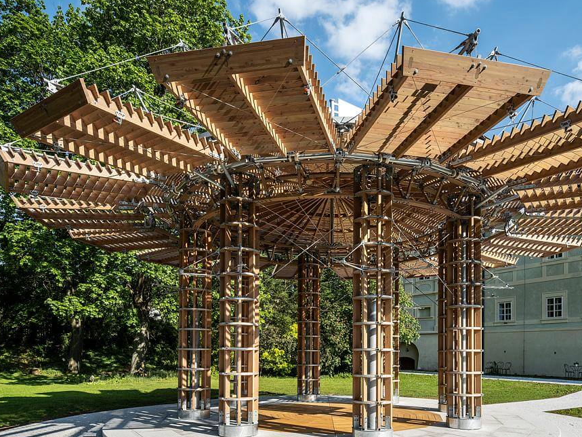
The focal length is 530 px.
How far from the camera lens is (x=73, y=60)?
24982 mm

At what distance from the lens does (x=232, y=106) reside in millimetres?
8684

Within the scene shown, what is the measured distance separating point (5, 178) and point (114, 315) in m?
16.9

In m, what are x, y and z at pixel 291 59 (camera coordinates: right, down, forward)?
(0.00, -2.19, 7.27)

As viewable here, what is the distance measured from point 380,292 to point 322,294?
23.5 metres

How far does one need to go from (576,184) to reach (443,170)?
9.94 ft

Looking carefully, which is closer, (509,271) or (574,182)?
(574,182)

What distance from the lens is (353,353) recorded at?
9.97 metres

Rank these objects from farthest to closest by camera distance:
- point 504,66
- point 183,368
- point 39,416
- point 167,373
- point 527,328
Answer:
point 527,328, point 167,373, point 39,416, point 183,368, point 504,66

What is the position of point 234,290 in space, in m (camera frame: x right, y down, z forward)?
(-1.15, 1.47, 11.04)

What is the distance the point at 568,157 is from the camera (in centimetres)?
990

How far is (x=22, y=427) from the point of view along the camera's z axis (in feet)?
45.2

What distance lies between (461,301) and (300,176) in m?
4.57

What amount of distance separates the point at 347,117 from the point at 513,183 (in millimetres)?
5372

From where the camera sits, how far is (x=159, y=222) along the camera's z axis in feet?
47.1

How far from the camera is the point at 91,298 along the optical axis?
25672mm

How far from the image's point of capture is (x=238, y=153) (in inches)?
417

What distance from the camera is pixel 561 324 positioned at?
3308cm

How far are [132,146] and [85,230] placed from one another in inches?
271

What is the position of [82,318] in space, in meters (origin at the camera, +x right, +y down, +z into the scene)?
(-10.74, 5.15, 28.64)

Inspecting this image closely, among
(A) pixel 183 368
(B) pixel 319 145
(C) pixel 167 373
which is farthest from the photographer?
(C) pixel 167 373

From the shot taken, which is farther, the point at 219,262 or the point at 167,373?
the point at 167,373

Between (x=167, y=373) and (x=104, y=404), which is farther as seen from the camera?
(x=167, y=373)
